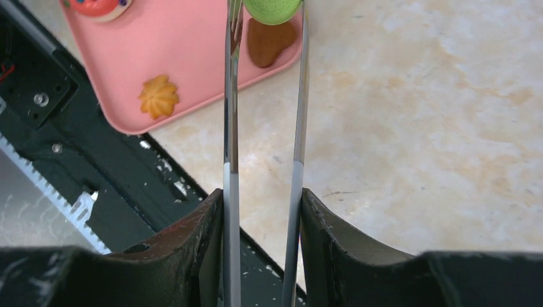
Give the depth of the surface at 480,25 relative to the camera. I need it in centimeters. 25.1 centimeters
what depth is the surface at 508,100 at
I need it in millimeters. 252 millimeters
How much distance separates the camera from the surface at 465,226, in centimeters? 26.2 centimeters
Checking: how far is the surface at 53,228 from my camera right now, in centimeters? 30.6 centimeters
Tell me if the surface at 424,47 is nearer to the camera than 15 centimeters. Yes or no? no
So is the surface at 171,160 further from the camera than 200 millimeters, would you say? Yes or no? yes
